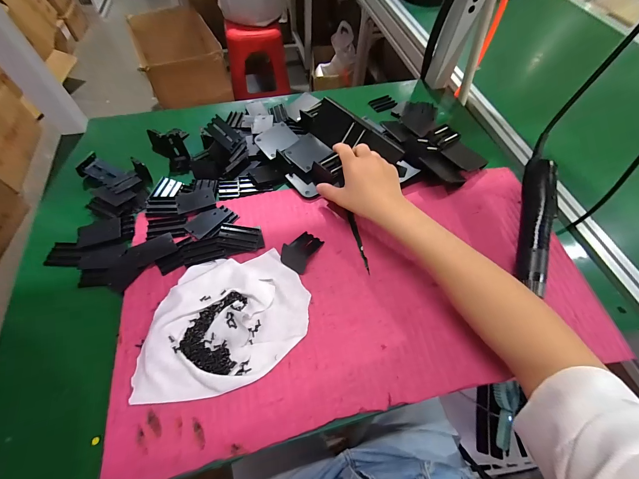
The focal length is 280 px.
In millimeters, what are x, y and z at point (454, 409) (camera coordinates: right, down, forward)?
(424, 535, 871)

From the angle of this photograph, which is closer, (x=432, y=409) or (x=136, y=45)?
(x=432, y=409)

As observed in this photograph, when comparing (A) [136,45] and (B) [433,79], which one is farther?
(A) [136,45]

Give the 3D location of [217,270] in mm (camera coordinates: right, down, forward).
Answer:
(-134, 41, 363)

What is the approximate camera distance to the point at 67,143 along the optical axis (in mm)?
488

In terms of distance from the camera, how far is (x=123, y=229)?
0.397 metres

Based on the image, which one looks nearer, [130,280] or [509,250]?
[130,280]

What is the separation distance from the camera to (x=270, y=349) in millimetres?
325

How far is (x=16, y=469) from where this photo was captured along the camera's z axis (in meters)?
0.292

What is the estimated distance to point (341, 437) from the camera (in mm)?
559

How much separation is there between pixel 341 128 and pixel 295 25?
2155 mm

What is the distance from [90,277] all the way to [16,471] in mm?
209

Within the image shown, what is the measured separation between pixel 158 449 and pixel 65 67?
7.506 ft

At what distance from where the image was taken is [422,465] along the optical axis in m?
0.389

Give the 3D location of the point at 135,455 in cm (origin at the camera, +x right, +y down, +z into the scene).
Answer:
(-18.0, 21.2, 27.1)

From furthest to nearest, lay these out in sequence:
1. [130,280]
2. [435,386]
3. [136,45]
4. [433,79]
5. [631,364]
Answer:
[136,45], [433,79], [631,364], [130,280], [435,386]

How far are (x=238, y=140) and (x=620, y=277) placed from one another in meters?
0.627

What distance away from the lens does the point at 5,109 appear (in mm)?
1289

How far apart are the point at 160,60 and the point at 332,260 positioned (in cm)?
176.5

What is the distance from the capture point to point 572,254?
0.426m

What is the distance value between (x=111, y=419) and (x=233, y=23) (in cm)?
172.9

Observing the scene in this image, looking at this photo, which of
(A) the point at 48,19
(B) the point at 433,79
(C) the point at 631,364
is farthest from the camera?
(A) the point at 48,19

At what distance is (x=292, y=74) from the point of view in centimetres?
198.8
